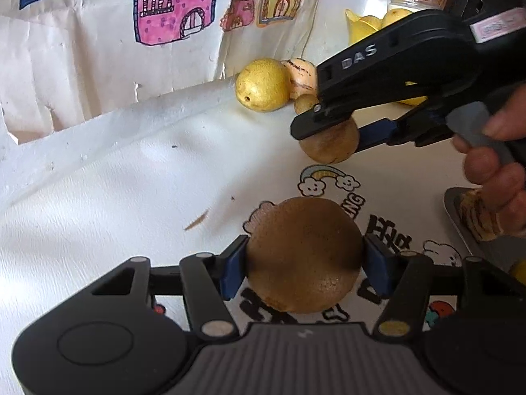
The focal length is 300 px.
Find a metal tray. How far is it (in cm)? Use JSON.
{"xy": [504, 250], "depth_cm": 22.9}
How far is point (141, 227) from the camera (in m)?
0.154
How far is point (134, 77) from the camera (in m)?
0.172
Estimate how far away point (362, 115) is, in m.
0.366
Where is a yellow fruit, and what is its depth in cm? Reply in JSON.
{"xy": [263, 81], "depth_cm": 27.1}
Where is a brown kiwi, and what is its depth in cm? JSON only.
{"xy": [303, 252], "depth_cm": 12.3}
